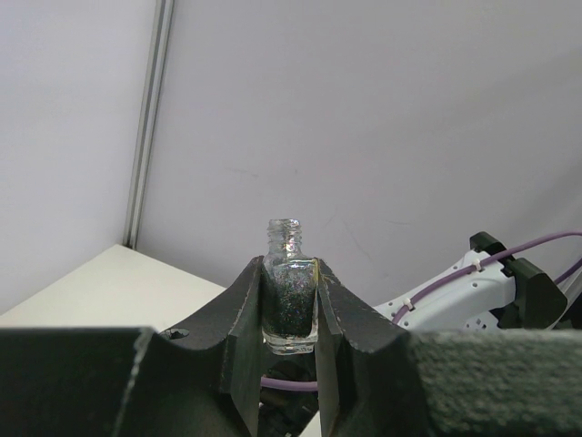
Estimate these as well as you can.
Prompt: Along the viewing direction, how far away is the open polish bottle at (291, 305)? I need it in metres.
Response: Estimated at 0.125 metres.

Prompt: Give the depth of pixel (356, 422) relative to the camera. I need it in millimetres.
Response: Around 61 millimetres.

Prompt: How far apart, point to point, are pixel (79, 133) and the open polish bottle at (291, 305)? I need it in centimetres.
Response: I get 69.0 centimetres.

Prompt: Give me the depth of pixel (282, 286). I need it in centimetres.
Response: It's about 12.5 centimetres away.

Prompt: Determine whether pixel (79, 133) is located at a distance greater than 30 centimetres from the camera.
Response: yes

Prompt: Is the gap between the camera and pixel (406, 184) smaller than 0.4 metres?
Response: no

